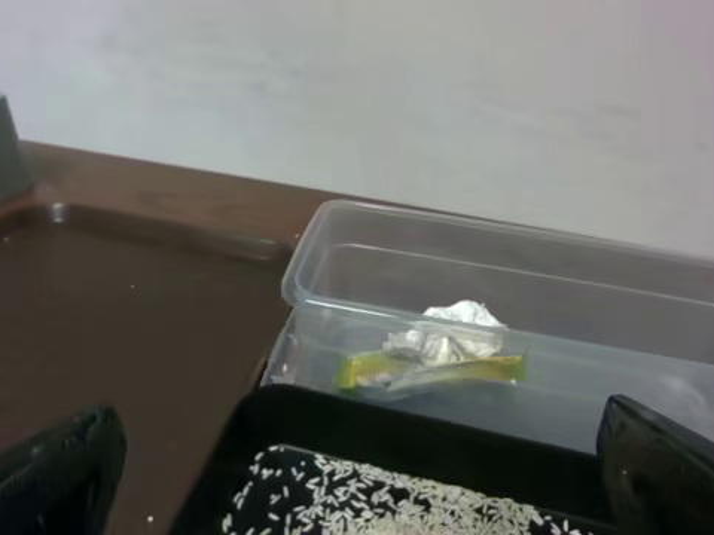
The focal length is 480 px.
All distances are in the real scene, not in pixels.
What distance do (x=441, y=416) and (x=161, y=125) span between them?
50.2 cm

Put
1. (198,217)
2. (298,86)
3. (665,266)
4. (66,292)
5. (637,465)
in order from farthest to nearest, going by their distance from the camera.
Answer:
(298,86), (198,217), (66,292), (665,266), (637,465)

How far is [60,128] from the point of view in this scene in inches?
24.60

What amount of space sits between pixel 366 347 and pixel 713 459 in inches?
9.19

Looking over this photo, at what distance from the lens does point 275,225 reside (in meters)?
0.511

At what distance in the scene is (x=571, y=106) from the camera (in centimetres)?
50.9

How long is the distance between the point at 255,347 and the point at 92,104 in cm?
44.8

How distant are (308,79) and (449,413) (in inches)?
15.92

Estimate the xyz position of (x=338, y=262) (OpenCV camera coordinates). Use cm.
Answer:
(-1.4, -0.4, 34.5)

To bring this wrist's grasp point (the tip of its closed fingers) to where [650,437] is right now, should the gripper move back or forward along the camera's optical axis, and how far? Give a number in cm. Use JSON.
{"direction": "back", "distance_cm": 1.8}

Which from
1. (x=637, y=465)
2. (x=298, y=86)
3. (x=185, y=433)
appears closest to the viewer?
(x=637, y=465)

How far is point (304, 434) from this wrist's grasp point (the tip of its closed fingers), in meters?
0.186

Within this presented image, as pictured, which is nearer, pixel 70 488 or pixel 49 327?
pixel 70 488

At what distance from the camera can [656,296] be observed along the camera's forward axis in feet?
1.134

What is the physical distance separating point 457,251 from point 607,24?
1.016 feet

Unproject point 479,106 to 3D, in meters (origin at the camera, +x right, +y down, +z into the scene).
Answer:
(0.133, -0.176, 0.525)

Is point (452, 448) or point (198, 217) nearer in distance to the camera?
point (452, 448)

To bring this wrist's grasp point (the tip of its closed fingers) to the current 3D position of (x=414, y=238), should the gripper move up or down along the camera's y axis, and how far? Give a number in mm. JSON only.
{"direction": "up", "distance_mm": 55}

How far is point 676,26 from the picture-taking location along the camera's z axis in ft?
1.505

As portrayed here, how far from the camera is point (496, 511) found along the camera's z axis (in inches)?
9.82

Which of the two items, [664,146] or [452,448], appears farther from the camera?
[664,146]

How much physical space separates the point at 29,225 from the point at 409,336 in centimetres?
39.1

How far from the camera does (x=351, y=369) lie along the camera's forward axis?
298 mm

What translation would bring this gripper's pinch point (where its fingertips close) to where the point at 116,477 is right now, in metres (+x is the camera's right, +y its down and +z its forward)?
(-0.047, 0.008, 0.001)

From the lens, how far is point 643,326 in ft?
1.171

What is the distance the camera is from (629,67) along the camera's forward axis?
48.3 cm

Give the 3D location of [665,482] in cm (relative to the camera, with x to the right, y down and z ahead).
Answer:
(4.6, 3.2, 7.2)
